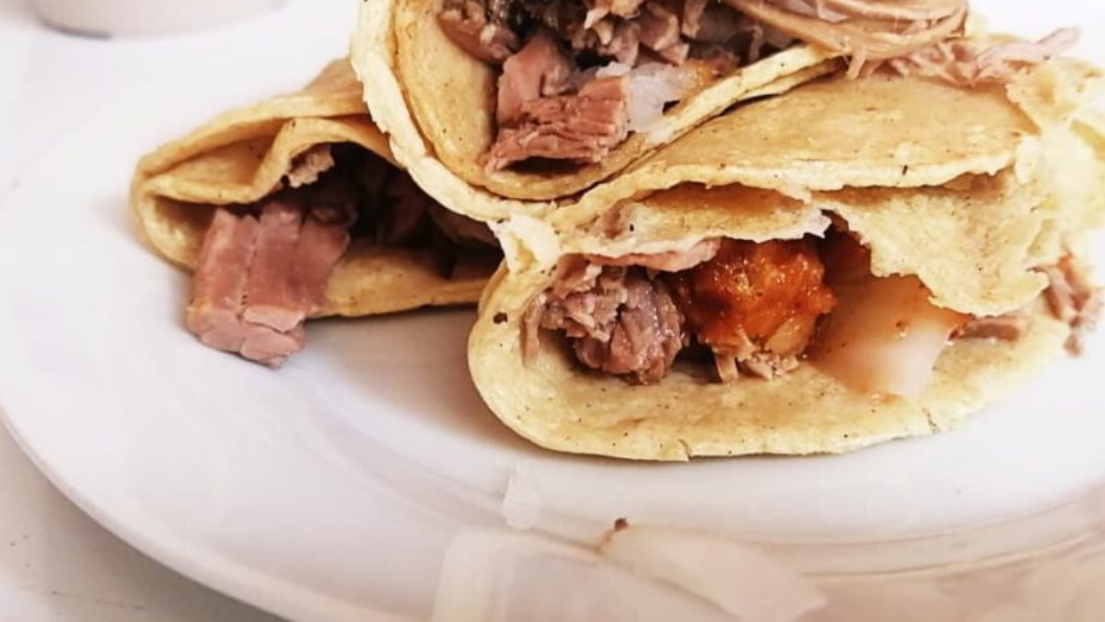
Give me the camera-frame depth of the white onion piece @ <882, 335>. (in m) approximately 0.344 m
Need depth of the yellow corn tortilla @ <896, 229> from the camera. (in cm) approximately 32.9 cm
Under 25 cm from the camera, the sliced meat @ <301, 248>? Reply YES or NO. NO
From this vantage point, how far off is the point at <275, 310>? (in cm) approximately 34.4 cm
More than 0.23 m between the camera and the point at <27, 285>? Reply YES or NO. YES
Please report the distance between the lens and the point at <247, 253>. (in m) approximately 0.360 m
